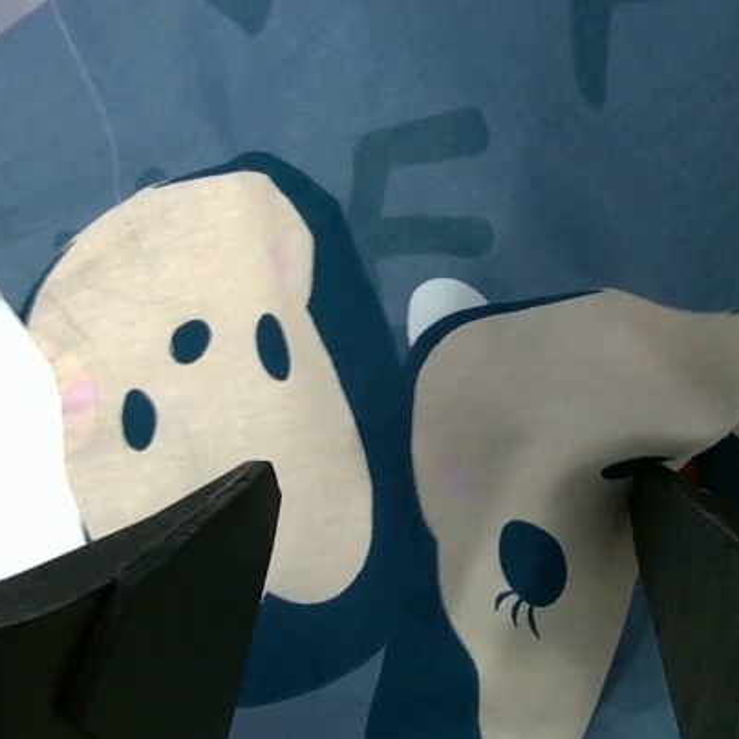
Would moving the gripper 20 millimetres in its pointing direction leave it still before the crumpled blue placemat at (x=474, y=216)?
Yes.
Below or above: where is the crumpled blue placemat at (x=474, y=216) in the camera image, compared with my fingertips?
Above.
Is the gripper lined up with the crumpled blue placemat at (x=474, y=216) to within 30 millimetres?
No.
